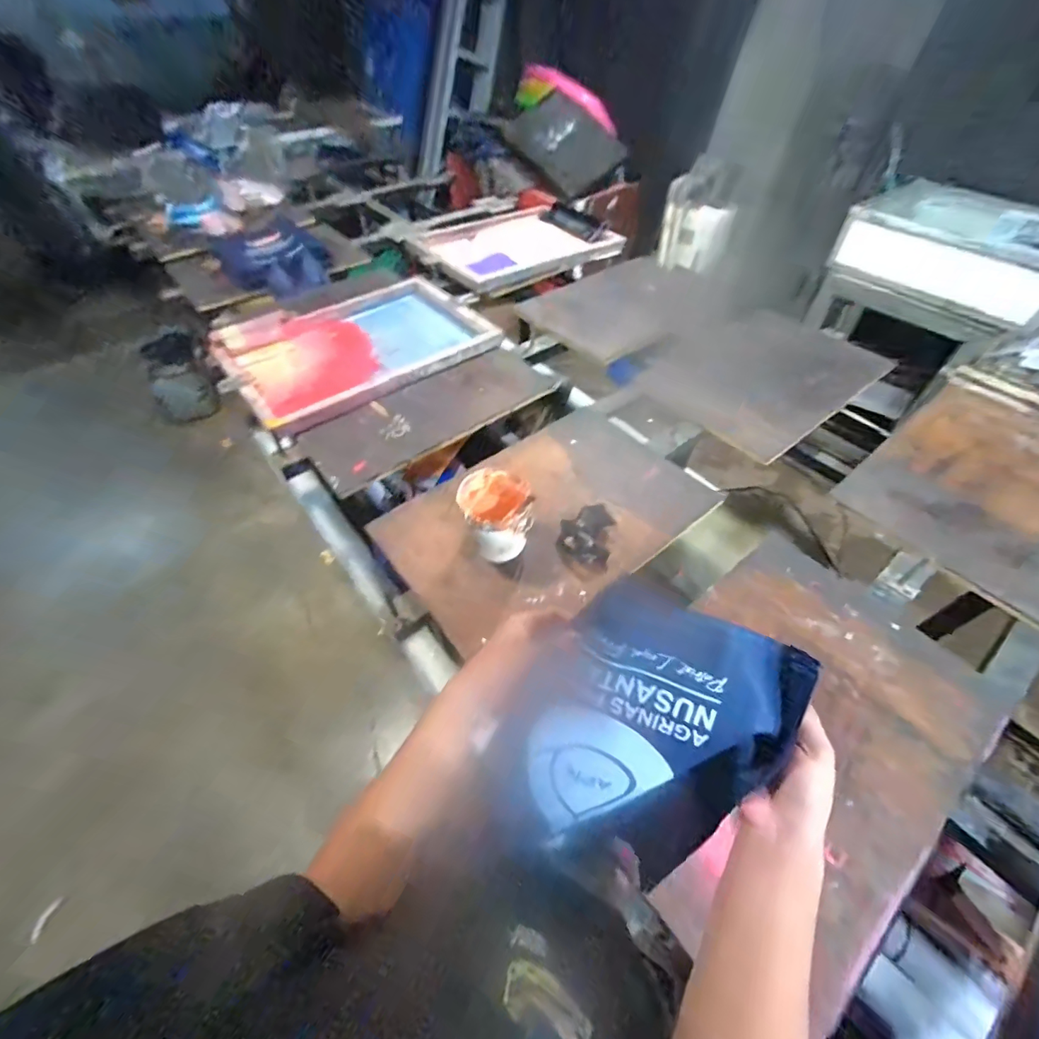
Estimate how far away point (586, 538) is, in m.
0.816
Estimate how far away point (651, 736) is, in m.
0.373
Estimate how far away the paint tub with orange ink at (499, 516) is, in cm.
80.8
